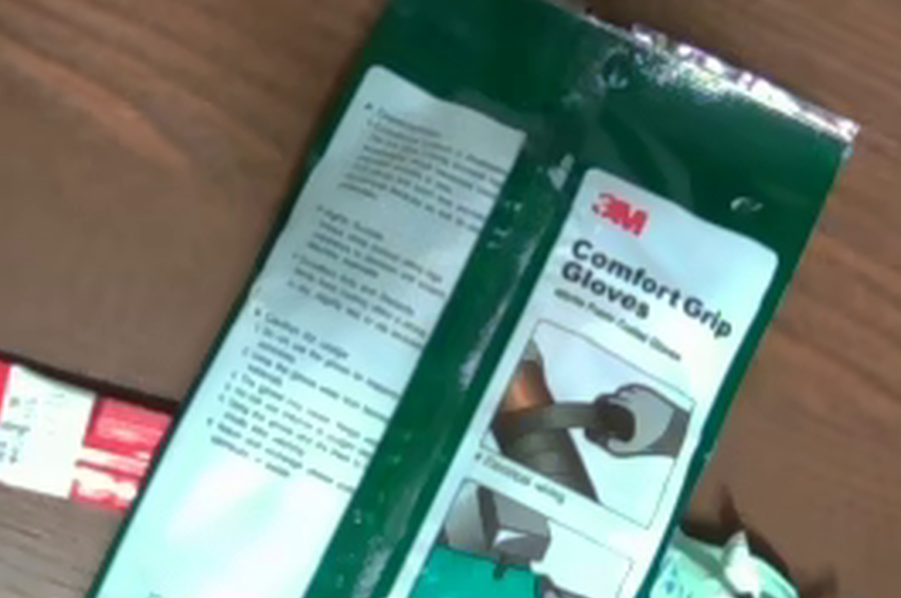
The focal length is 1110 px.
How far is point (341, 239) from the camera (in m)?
0.303
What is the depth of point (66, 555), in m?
0.307
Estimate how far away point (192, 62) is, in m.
0.329
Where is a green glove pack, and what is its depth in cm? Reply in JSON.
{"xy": [433, 484], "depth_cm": 29.4}
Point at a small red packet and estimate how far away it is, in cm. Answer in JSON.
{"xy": [66, 429], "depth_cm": 30.9}
